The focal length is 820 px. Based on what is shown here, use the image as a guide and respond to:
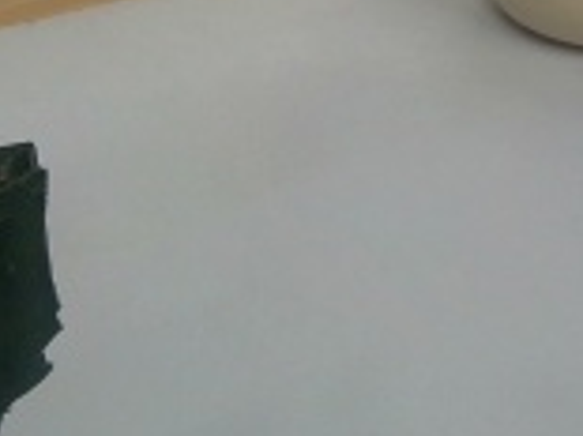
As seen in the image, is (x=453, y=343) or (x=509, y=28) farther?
(x=509, y=28)

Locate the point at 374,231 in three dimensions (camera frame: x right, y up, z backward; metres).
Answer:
(0.028, -0.004, -0.271)

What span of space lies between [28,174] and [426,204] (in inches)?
8.12

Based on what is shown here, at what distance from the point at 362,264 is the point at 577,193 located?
8.3 centimetres

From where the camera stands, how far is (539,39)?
0.36 metres

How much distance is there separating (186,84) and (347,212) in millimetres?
106

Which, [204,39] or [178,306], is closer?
[178,306]

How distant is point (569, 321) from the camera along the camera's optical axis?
0.24m

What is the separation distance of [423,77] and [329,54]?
44 millimetres

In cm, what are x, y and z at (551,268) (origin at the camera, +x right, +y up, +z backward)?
(8.2, -1.6, -25.3)

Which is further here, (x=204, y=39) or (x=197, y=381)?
(x=204, y=39)

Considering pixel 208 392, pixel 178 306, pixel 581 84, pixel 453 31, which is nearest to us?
pixel 208 392

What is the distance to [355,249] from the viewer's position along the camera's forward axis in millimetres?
264

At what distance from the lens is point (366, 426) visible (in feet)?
0.71

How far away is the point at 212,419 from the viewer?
22.2 centimetres

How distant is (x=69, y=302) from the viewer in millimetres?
256

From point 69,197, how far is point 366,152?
0.349 ft

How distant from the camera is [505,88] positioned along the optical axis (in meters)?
0.33

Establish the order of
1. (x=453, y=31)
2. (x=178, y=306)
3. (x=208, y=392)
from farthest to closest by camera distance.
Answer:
(x=453, y=31) > (x=178, y=306) > (x=208, y=392)

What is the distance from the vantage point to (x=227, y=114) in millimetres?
326

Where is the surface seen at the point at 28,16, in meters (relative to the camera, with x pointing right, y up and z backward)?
(-0.136, 0.106, -0.432)

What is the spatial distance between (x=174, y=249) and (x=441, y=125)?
4.51 inches

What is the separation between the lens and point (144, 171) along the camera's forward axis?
30.1cm
